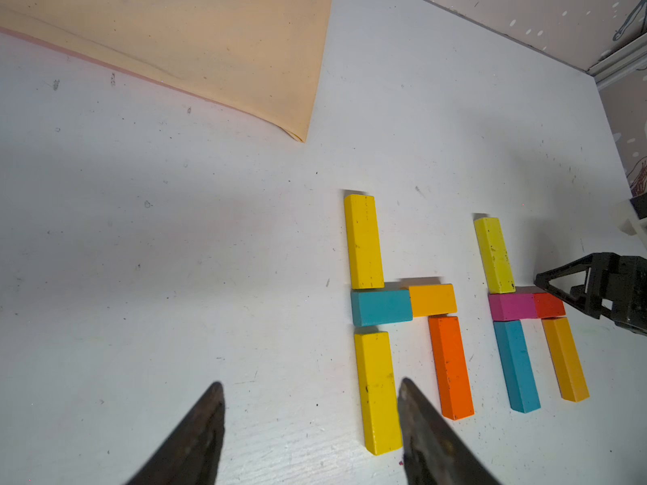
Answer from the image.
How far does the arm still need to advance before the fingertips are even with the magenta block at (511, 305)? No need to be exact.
About 0.19 meters along the axis.

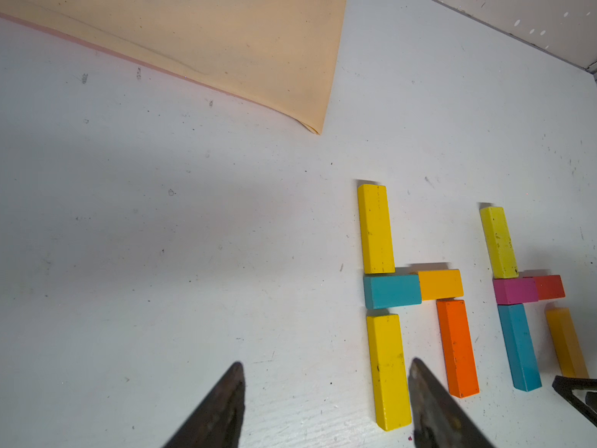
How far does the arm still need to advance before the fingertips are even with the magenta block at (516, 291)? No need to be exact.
About 0.19 meters along the axis.

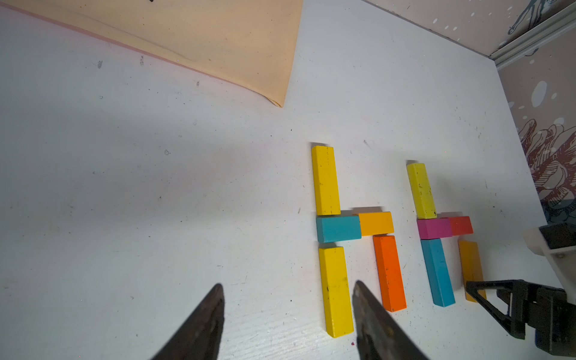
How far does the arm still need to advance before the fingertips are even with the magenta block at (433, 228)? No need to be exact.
About 0.19 meters along the axis.

